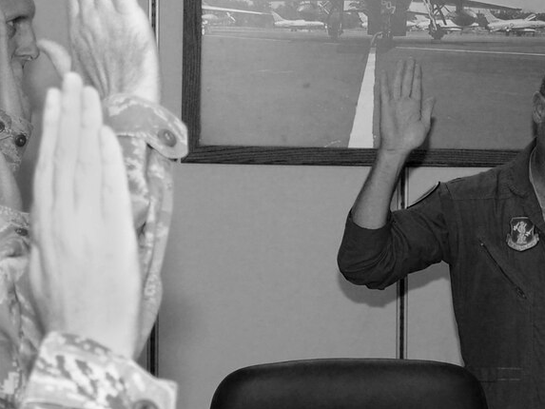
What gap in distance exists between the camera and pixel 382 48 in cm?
383

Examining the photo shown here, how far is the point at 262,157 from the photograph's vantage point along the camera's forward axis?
12.6ft

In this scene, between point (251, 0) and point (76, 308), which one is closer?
point (76, 308)

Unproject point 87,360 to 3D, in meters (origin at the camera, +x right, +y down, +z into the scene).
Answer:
(-0.11, 0.10, 0.92)

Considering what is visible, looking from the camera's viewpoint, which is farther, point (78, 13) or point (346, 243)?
point (346, 243)

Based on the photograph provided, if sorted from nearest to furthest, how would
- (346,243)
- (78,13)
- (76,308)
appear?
(76,308) < (78,13) < (346,243)

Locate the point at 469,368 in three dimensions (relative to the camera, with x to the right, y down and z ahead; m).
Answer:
(0.48, 0.40, 3.56)

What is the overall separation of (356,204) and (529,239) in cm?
43

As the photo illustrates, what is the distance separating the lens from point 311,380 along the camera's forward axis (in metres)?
2.85

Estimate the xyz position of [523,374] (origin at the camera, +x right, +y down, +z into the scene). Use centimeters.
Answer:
(60, 41, 346)

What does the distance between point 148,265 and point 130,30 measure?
0.64 ft

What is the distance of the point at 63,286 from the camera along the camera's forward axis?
94 centimetres

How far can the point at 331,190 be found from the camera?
12.6 feet

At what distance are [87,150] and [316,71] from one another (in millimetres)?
2916

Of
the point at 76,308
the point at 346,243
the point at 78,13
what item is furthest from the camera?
the point at 346,243

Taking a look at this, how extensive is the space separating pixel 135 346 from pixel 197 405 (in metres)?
2.92

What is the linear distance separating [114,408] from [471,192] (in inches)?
108

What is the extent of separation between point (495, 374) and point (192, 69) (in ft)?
3.61

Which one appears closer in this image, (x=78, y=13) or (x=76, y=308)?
(x=76, y=308)

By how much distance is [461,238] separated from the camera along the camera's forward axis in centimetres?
357

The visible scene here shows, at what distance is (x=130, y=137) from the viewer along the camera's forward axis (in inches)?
46.9

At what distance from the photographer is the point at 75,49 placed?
129 cm

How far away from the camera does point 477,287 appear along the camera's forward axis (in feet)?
11.6
